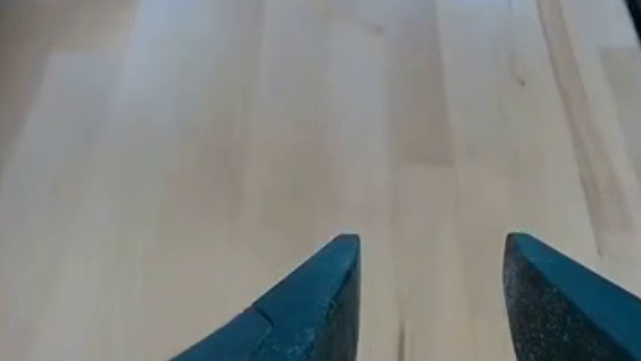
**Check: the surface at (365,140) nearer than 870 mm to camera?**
yes

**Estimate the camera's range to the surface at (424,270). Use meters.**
Along the camera's viewing axis, the surface at (424,270) is 0.357 m out.

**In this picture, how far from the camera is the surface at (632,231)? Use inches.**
The surface at (632,231) has a depth from the camera of 15.2 in.

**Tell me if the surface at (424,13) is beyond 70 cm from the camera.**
no

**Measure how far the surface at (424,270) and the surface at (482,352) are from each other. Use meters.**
A straight line from the surface at (424,270) to the surface at (482,352) would be 0.059 m long.

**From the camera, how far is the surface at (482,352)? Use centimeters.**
The camera is separated from the surface at (482,352) by 33.4 cm.

